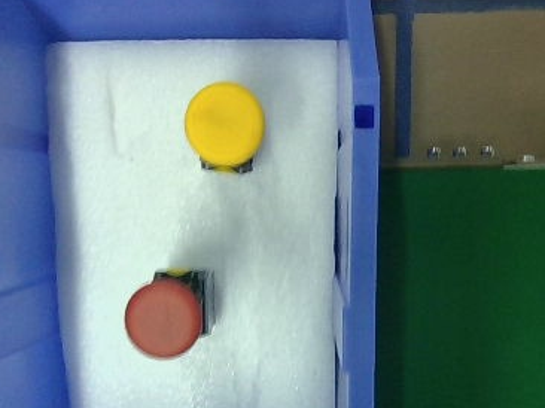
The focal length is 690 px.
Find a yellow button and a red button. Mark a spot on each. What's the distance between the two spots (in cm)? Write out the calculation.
Yellow button: pixel (224, 121), depth ≈ 32.8 cm
Red button: pixel (161, 314), depth ≈ 33.8 cm
Offset in the image plane ≈ 9.8 cm
Depth offset = 33.8 − 32.8 = 1.0 cm
Total distance = √(offset in the image plane² + depth offset²) = √(9.8² + 1.0²) = 9.9 cm
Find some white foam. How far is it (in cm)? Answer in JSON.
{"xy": [244, 404], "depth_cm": 42.3}
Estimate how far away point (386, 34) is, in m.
0.423
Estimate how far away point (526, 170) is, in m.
0.365
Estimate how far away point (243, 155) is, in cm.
33.2
